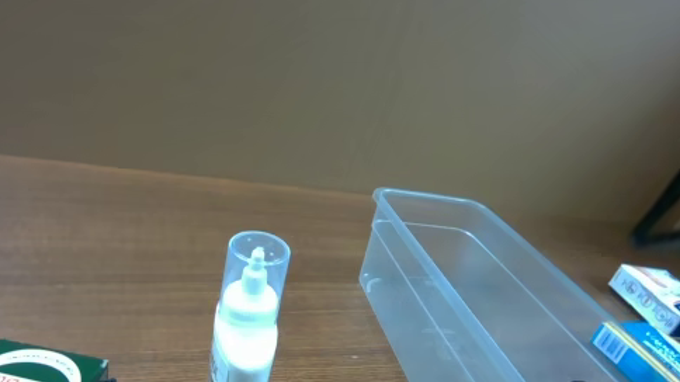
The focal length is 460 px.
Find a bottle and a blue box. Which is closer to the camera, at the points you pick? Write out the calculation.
Bottle: at (245, 340), depth ≈ 21.5 cm
Blue box: at (675, 379), depth ≈ 29.2 cm
Depths: 21.5 < 29.2
Answer: bottle
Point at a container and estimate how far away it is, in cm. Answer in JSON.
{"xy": [485, 278], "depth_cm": 47.0}
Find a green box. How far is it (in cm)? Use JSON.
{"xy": [23, 375], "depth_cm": 25.3}
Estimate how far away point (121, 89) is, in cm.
51.4
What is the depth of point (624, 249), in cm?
78.4
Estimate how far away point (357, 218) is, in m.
0.612
